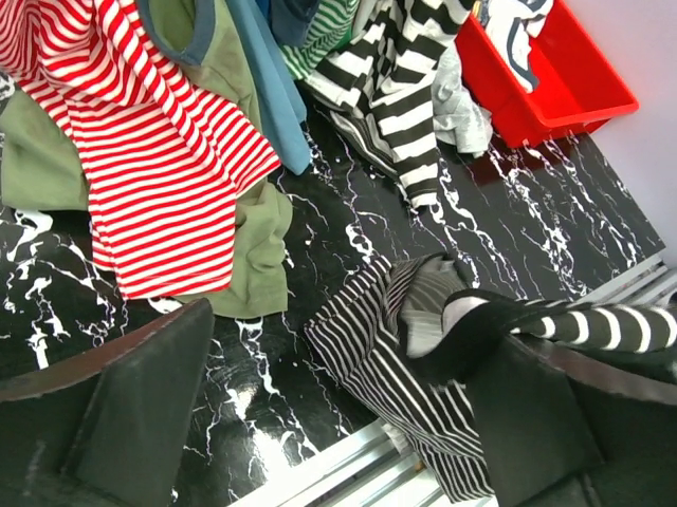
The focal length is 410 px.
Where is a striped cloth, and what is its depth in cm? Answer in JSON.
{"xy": [374, 81], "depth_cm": 48.8}
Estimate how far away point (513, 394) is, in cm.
9.9
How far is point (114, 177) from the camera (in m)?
0.338
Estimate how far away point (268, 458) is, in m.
0.354
